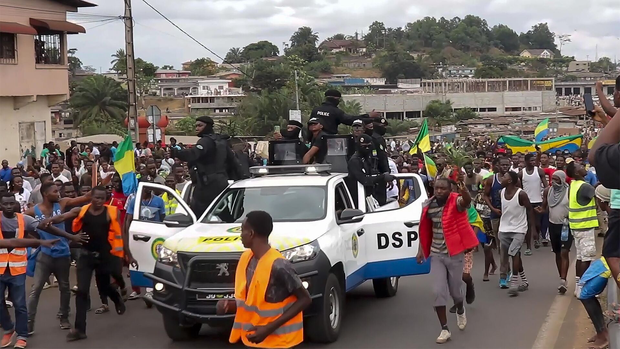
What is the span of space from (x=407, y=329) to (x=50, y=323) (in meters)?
4.21

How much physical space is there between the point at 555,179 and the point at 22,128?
22.5 m

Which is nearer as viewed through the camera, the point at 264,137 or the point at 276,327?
the point at 276,327

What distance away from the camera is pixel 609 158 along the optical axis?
2.88 metres

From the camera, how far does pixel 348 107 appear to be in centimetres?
6575

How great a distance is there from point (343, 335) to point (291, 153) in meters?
3.23

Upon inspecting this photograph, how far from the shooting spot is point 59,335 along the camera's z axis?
8328 mm

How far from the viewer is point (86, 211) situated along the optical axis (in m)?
8.33

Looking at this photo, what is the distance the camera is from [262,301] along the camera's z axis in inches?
176

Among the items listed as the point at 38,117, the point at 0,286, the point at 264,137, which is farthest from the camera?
the point at 264,137

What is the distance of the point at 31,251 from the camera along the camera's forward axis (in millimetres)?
9344

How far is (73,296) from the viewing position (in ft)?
35.1

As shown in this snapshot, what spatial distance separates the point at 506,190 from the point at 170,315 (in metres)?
5.14

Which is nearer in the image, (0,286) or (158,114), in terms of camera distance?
(0,286)

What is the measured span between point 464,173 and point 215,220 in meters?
6.99

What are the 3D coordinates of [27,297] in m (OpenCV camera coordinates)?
(-3.95, 1.72, 10.53)

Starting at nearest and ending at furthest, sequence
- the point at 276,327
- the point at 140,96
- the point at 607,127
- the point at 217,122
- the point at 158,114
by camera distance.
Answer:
the point at 607,127, the point at 276,327, the point at 158,114, the point at 217,122, the point at 140,96

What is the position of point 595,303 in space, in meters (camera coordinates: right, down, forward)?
(2.66, 1.20, 7.00)

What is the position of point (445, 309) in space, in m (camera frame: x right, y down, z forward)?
(1.38, 1.38, 7.71)

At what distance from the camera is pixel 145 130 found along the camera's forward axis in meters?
31.6

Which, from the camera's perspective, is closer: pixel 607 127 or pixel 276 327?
pixel 607 127

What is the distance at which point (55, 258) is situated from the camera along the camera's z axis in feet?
27.2

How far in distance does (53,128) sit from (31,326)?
62271mm
